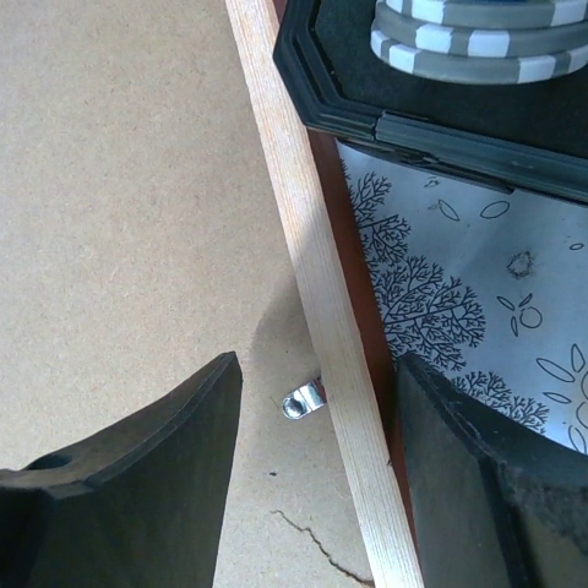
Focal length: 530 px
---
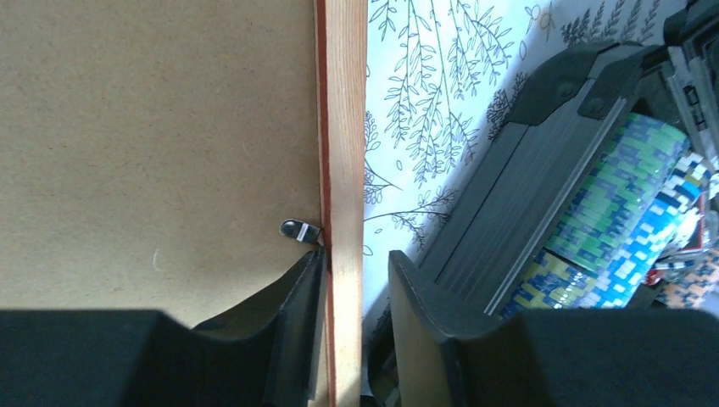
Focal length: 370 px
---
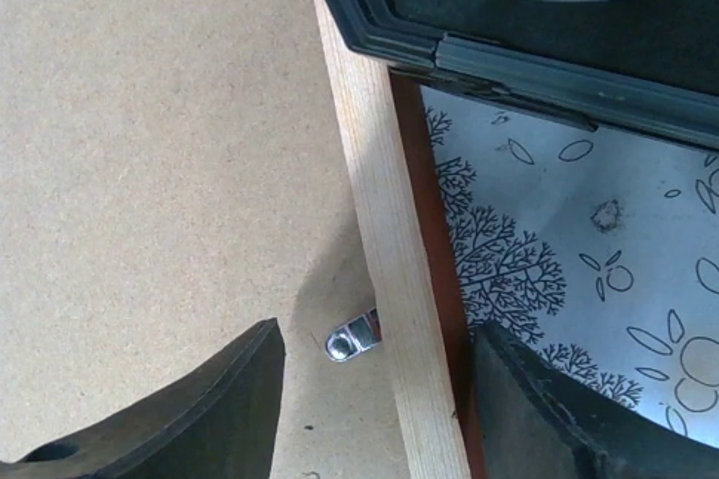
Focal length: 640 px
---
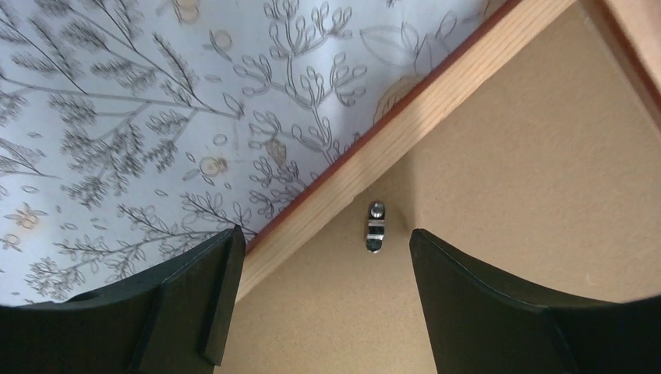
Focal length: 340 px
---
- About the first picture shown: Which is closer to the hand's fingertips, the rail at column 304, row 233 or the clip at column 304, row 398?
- the clip
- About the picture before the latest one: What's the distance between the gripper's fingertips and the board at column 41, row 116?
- 13.8 cm
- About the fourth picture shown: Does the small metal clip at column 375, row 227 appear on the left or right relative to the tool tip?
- right
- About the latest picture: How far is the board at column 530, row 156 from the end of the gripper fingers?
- 9.7 cm
